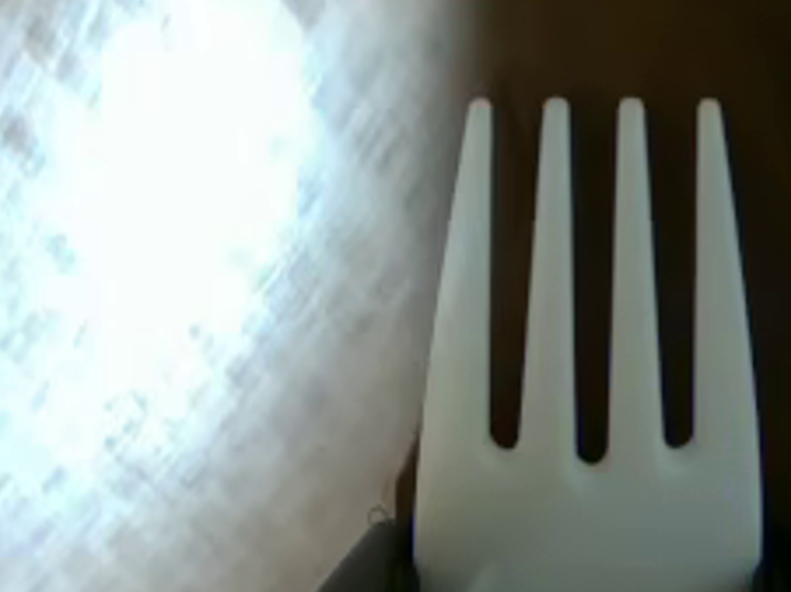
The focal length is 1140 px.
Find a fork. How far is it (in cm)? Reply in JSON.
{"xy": [586, 558], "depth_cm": 8.0}
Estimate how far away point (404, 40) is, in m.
0.079
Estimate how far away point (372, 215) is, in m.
0.085
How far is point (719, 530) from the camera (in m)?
0.080
